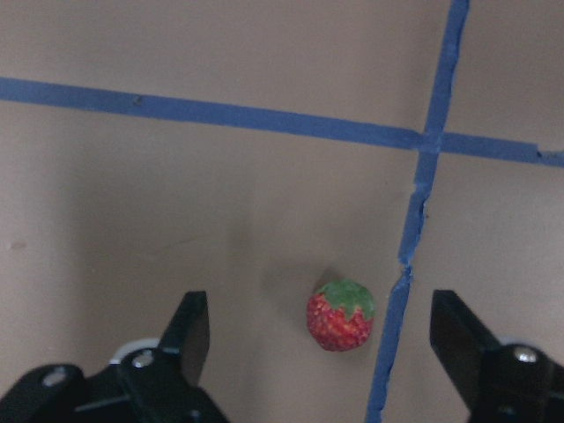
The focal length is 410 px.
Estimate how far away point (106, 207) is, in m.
0.194
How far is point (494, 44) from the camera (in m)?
0.193
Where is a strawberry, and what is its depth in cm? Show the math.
Position in the image: (339, 307)
Edge pixels: (340, 280), (340, 351)
Span in the image = 351 - 280 = 71 px
Physical span ≈ 3.2 cm
Distance = focal length * physical span / span in the image = 410 * 3.2 / 71 = 18.5 cm
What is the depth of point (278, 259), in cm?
20.6
